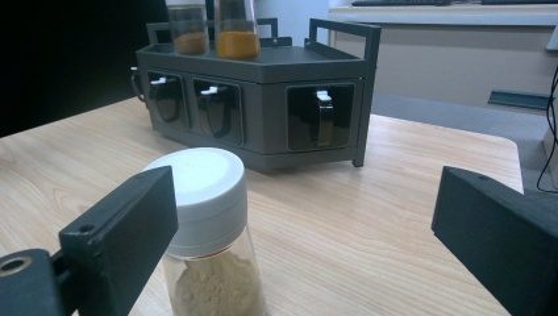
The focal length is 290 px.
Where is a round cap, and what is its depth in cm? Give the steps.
Location: (208, 167)
Opposite edges: (189, 150), (216, 250)
Apparent span = √((216 − 189)² + (250 − 150)²) = 104 px
Real span ≈ 6.2 cm
Depth = focal length × real span ÷ apparent span = 290 × 6.2 ÷ 104 = 17.3 cm
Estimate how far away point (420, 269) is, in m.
0.26
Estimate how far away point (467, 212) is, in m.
0.08
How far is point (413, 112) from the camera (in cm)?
131.4
